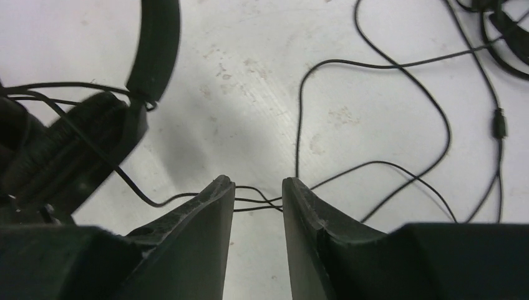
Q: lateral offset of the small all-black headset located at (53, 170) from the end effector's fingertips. It's 8.9 cm to the left.
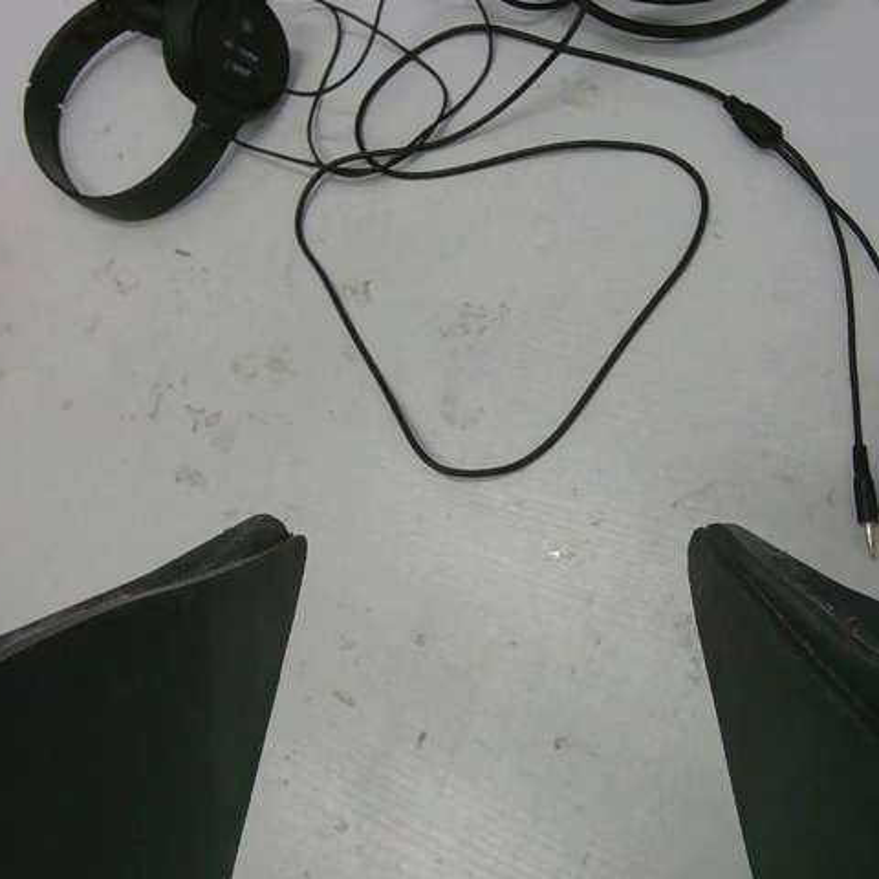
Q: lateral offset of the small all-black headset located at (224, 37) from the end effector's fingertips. It's 15.7 cm to the left.
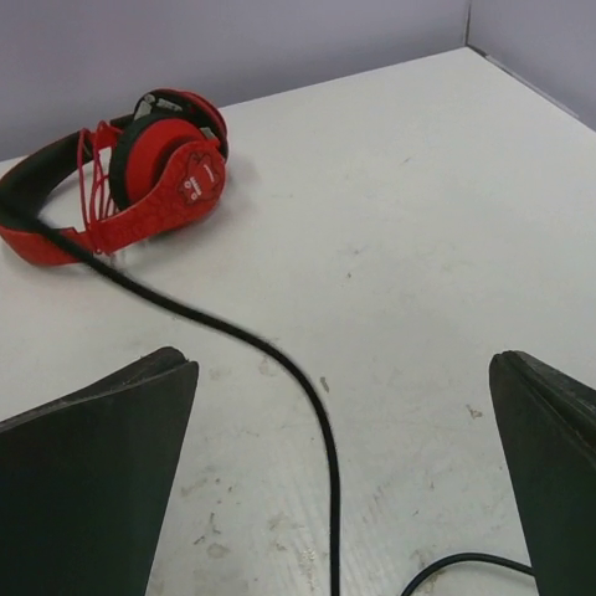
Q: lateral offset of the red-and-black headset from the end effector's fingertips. It's 13.1 cm to the left.
